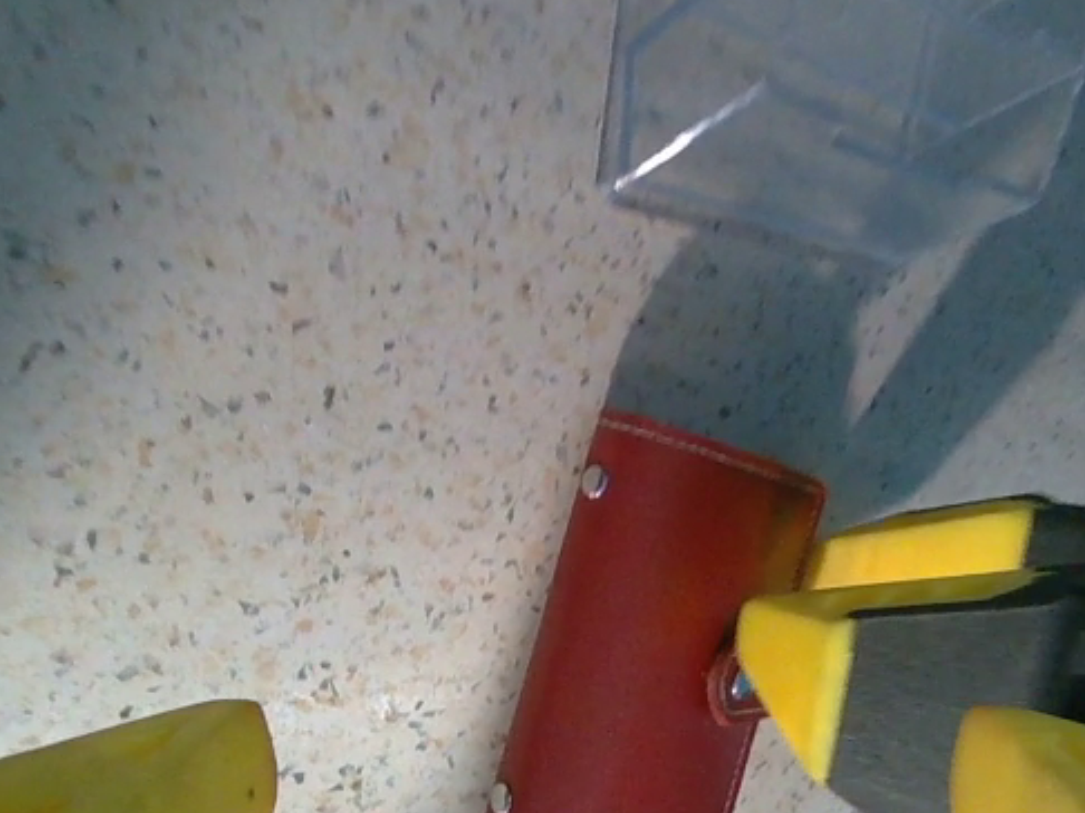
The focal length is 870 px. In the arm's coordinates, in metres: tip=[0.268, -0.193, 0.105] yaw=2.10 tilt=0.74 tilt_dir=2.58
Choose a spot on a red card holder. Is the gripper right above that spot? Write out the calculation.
Red card holder: pixel (621, 767)
Going straight down, the gripper lands at: (307, 551)
Offset right in the image ≈ 0.059 m
Offset up in the image ≈ -0.054 m
Image right, in the arm's axes = (cos(yaw), sin(yaw)) = (cos(2.10), sin(2.10)) = (-0.505, 0.863)
Image up, in the arm's axes = (-sin(yaw), cos(yaw)) = (-0.863, -0.505)
Move = offset right · image right + offset up · image up = 0.059 · (-0.505, 0.863) + (-0.054) · (-0.863, -0.505) = (0.017, 0.078) m
New position = tip + move = (0.268, -0.193) + (0.017, 0.078) = (0.285, -0.115) m
Distance to move = √(0.017² + 0.078²) = 0.080 m
Lined up (within 0.02 m)? 0.080 ≥ 0.02, so no
